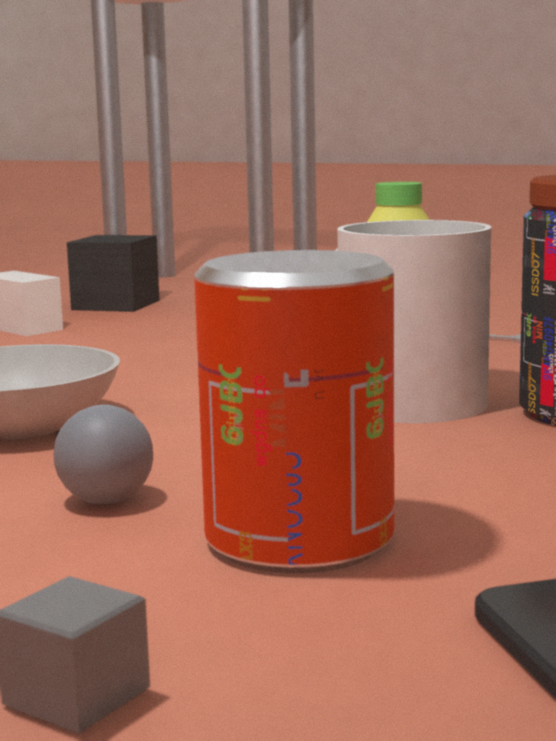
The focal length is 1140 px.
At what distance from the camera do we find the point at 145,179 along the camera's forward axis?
2948 millimetres

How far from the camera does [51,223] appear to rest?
1.79 m

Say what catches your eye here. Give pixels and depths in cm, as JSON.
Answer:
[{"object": "cube", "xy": [113, 273], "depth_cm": 96.8}]

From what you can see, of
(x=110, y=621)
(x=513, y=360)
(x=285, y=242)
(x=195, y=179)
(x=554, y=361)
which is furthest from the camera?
(x=195, y=179)

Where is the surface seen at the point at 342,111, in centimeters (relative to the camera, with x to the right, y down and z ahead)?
(19.8, -80.4, 352.6)

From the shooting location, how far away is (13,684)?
0.32 metres

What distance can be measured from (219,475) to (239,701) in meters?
0.11

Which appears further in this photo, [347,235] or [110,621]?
[347,235]

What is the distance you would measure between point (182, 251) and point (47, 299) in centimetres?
51.6

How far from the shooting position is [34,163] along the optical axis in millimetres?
4124

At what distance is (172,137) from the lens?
3.95 m

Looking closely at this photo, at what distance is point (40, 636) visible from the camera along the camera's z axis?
310 mm

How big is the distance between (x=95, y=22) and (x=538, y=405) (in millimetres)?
653

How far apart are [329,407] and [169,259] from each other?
0.79m

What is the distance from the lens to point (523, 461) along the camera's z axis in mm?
539

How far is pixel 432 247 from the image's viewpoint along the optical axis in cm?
58.7

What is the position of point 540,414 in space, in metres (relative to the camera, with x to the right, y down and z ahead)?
(0.137, 0.023, 0.596)

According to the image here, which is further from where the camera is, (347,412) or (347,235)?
(347,235)
